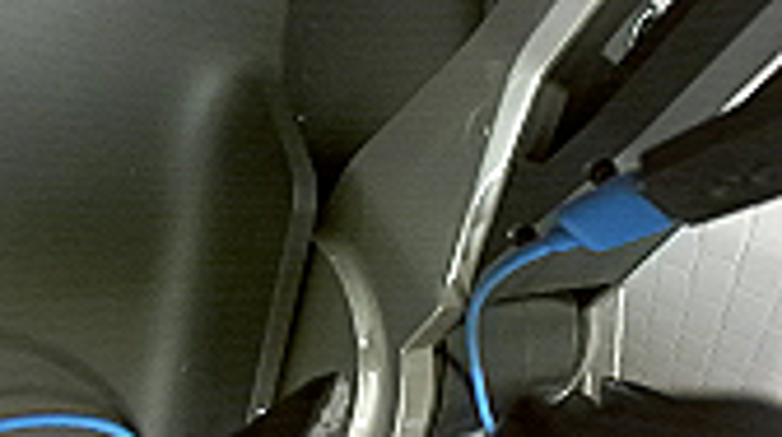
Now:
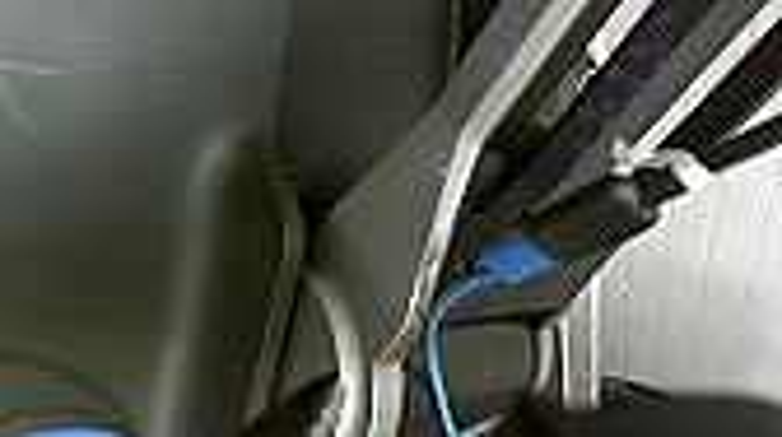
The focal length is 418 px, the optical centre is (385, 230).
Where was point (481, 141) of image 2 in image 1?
[543, 70]
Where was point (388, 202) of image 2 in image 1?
[420, 151]
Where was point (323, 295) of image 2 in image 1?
[340, 265]
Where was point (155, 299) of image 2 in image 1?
[142, 269]
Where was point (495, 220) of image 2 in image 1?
[560, 172]
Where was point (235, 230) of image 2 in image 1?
[233, 187]
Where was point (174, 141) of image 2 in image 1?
[157, 77]
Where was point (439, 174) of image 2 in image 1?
[487, 112]
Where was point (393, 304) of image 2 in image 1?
[427, 277]
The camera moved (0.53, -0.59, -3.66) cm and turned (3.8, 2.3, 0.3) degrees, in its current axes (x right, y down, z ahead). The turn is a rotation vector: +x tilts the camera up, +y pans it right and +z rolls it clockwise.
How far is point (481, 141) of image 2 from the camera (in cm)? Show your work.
Match in image 1: (543, 70)
Lens distortion: small
Without the rotation = (543, 70) rotated by (-3.8, -2.3, -0.3) degrees = (520, 102)
Shift in x = 520 - 481 = 39 px
Pixels from centre = 520 - 385 = 135 px
Depth = (focal length × move right - pixels from centre × move ahead) / shift = (418 × 0.53 - 135 × (-3.66)) / 39 = (221.54 - (-494.1)) / 39 = 715.64 / 39 = 18.3 cm
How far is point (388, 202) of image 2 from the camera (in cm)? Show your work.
Match in image 1: (420, 151)
Lens distortion: small
Without the rotation = (420, 151) rotated by (-3.8, -2.3, -0.3) degrees = (403, 179)
Shift in y = 179 - 202 = -23 px
Pixels from centre = 179 - 230 = -51 px
Depth = (focal length × move down - pixels from centre × move ahead) / shift = (418 × (-0.59) - (-51) × (-3.66)) / (-23) = (-246.62 - 186.66) / (-23) = -433.28 / (-23) = 18.8 cm
